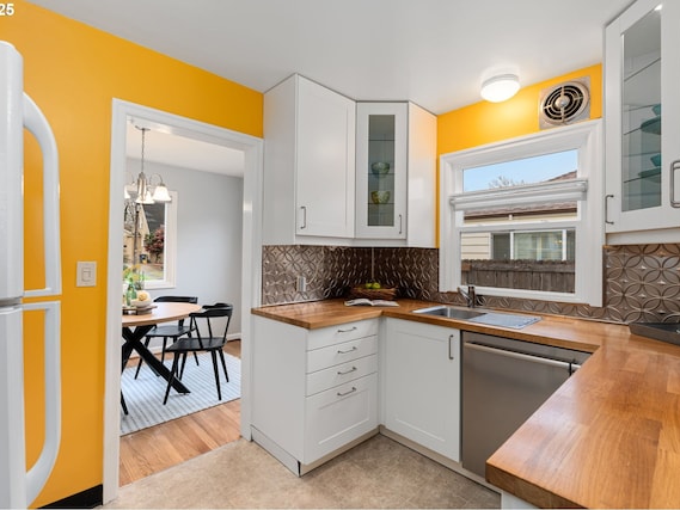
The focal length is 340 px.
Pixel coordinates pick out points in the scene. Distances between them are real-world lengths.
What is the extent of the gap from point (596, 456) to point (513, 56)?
204cm

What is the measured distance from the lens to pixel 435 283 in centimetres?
277

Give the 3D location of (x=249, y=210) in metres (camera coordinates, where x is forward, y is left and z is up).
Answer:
(2.37, 0.64, 0.31)

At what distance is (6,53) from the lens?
1.85 ft

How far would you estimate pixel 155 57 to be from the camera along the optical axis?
1.92 metres

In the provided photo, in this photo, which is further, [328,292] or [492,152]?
[328,292]

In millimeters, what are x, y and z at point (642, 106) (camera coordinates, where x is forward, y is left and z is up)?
(1412, -1265, 620)

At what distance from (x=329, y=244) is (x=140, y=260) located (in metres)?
3.16

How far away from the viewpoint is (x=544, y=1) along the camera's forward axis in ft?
4.94

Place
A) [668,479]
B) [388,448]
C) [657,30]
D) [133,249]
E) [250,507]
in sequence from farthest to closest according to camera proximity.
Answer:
[133,249]
[388,448]
[250,507]
[657,30]
[668,479]

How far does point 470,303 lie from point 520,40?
5.37 feet

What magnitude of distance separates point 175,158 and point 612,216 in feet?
14.2

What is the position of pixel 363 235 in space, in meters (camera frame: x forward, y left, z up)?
(2.54, -0.18, 0.14)

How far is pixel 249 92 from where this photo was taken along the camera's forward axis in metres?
2.34

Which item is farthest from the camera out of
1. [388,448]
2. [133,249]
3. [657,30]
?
[133,249]

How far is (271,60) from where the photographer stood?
6.55 feet

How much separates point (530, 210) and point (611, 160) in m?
0.81

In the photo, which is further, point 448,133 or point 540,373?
point 448,133

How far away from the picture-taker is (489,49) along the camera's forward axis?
1853mm

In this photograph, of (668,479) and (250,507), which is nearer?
(668,479)

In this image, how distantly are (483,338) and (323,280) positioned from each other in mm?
1387

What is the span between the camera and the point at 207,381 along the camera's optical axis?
11.1 feet

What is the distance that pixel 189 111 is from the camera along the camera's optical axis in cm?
205
